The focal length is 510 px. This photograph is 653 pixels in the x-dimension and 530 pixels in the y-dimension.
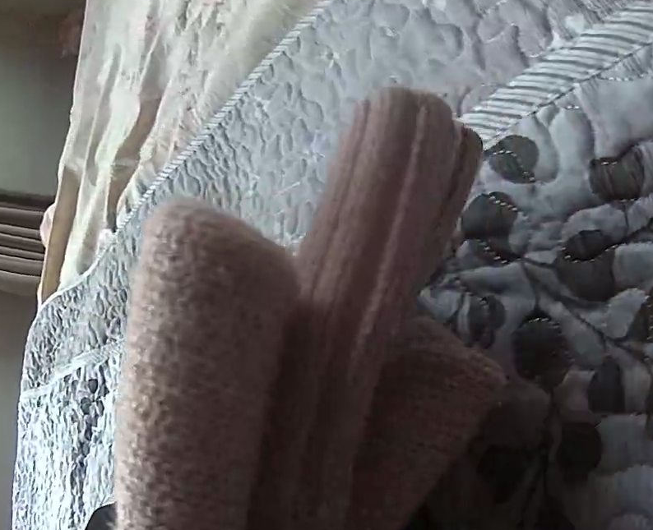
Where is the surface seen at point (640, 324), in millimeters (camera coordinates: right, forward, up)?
(90, 124, -13)

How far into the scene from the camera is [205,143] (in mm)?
442

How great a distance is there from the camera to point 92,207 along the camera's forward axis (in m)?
0.70

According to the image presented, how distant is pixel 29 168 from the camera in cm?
150.3

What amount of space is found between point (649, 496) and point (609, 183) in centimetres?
9.1

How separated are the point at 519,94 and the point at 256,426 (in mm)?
157

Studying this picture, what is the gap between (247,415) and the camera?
7.1 centimetres

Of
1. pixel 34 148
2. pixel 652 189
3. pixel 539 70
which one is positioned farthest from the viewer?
pixel 34 148

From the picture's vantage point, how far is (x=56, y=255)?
0.87 metres

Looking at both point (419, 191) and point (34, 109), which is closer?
point (419, 191)

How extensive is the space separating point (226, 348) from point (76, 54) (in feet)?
7.03

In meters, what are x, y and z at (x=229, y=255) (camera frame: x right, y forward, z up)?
(-0.014, 0.073, 0.002)

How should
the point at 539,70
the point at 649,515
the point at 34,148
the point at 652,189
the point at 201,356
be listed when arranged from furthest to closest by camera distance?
the point at 34,148 → the point at 539,70 → the point at 652,189 → the point at 649,515 → the point at 201,356

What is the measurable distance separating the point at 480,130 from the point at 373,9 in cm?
12.6

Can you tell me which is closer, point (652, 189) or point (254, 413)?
point (254, 413)

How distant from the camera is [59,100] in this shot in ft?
5.50

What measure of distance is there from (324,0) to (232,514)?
0.33 metres

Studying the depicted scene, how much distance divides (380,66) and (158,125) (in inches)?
16.12

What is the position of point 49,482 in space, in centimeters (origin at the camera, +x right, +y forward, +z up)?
(-43.4, 65.8, -33.9)

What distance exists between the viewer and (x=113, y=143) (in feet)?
2.35

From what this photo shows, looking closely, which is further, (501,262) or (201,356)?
(501,262)

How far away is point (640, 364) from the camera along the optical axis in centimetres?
12.1

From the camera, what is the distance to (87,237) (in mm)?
697
